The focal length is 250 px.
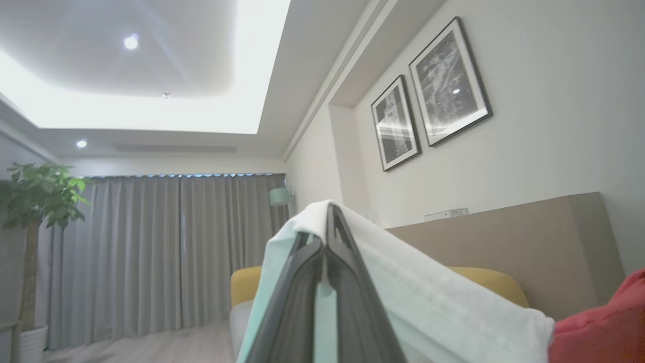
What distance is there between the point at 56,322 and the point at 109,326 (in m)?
0.571

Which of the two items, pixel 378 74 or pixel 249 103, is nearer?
pixel 378 74

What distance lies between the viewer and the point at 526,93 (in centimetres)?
108.3

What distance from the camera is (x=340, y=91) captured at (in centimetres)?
221.9

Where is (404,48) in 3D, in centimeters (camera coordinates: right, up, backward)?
(61.0, 106.5, -179.6)

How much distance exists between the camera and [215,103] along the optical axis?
8.994 feet

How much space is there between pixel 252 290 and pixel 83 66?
8.543 feet

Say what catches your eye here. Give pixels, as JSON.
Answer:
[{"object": "white sleeve", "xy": [413, 298]}]

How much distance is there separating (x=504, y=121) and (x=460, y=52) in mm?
489

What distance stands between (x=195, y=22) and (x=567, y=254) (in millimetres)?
2536

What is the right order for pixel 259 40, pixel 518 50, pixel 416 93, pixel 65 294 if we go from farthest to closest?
pixel 65 294
pixel 259 40
pixel 416 93
pixel 518 50

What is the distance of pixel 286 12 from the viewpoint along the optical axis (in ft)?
5.488

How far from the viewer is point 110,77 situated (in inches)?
86.80

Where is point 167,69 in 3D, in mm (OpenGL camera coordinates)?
(-1436, 1135, -2223)

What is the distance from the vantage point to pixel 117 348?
2535mm

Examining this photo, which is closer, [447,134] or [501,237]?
[501,237]

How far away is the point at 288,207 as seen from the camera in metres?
3.958

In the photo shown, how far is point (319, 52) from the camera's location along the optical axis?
6.664 feet
